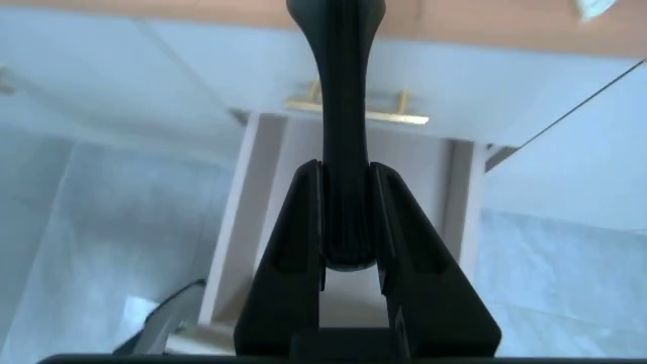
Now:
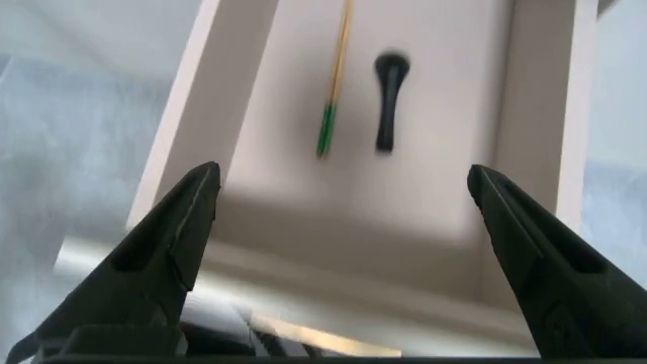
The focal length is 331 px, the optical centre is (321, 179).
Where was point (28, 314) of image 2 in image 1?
[106, 340]
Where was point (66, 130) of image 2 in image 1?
[125, 190]
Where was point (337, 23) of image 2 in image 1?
hidden
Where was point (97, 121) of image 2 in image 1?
[149, 182]
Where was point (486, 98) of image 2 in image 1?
[442, 202]
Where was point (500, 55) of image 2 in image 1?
[452, 169]
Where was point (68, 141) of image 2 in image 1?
[127, 199]
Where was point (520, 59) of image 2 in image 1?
[459, 183]
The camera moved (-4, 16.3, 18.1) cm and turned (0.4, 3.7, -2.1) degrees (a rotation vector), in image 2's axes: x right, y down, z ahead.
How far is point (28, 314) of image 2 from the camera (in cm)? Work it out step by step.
Same point in image 1: (106, 340)
Lens distortion: small
Without the rotation = (106, 340) rotated by (-0.4, -3.7, 2.1) degrees = (67, 342)
Parallax in x = 67 - 28 = 39 px
Pixels from centre = 67 - 321 = -254 px
Depth = (focal length * move right - pixels from centre * move ahead) / parallax = (331 * (-4) - (-254) * 18.1) / 39 = (-1324 - (-4597.4)) / 39 = 3273.4 / 39 = 83.9 cm
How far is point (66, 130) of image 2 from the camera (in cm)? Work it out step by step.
Same point in image 1: (125, 190)
Lens distortion: small
Without the rotation = (125, 190) rotated by (-0.4, -3.7, 2.1) degrees = (95, 185)
Parallax in y = 185 - 130 = 55 px
Pixels from centre = 185 - 179 = 6 px
Depth = (focal length * move down - pixels from centre * move ahead) / parallax = (331 * 16.3 - 6 * 18.1) / 55 = (5395.3 - 108.6) / 55 = 5286.7 / 55 = 96.1 cm
